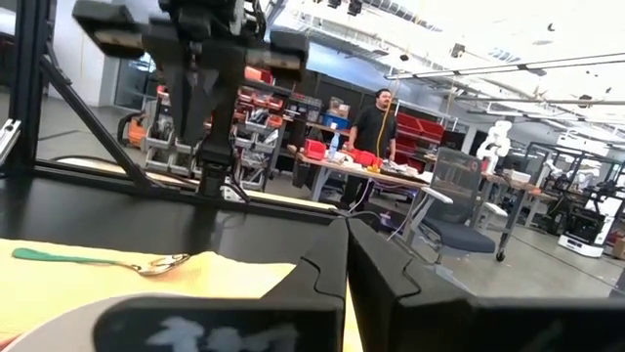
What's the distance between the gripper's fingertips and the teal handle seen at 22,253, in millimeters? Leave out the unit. 437
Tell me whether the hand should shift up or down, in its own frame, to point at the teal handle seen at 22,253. down
